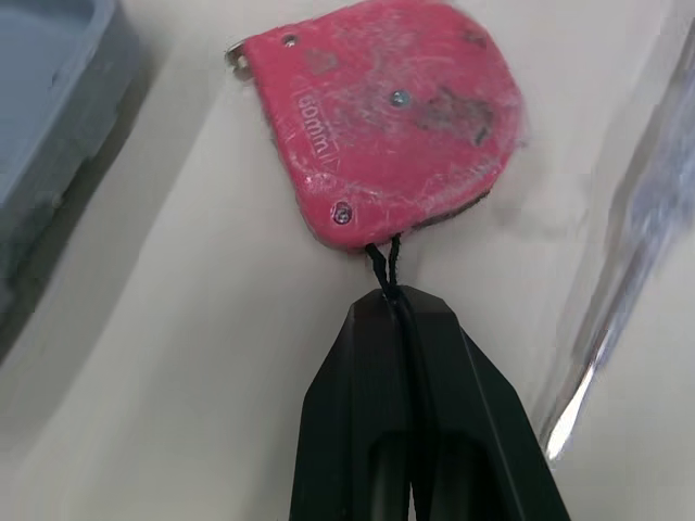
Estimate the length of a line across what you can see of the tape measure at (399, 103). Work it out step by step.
True size ~ 5.9 cm
Endpoints: (280, 160), (502, 55)
Size in the image = sqrt((502 - 280)**2 + (160 - 55)**2) = 246 px
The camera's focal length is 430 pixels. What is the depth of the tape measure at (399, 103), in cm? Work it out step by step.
Depth = focal length * true size / size in the image = 430 * 5.9 / 246 = 10.3 cm
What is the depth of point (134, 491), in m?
0.093
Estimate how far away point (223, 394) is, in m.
0.097
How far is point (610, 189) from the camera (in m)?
0.105
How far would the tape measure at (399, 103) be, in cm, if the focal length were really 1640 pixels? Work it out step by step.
Depth = focal length * true size / size in the image = 1640 * 5.9 / 246 = 39.3 cm
